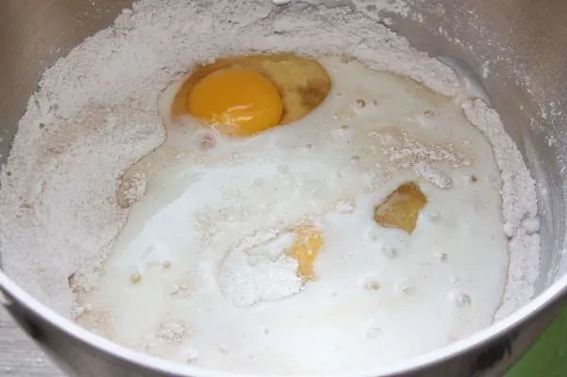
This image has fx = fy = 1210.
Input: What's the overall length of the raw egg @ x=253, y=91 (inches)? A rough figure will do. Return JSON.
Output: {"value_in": 3}
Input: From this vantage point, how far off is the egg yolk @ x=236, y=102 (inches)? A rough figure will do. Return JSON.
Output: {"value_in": 20}
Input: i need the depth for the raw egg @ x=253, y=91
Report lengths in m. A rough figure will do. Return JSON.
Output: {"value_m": 0.51}
